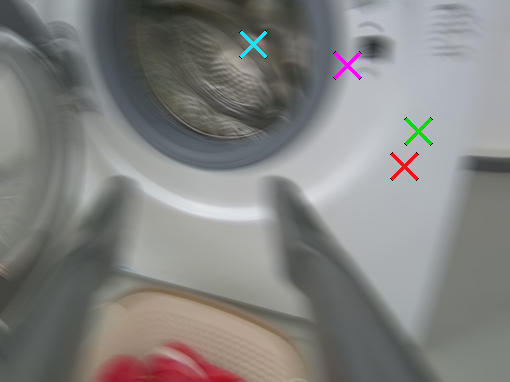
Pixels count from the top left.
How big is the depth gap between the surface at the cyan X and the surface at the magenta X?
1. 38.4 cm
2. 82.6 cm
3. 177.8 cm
1
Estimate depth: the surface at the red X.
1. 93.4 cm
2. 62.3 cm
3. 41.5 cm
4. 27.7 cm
3
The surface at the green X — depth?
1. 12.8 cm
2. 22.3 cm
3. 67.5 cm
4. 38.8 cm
4
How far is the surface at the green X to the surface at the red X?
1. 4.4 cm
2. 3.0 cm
1
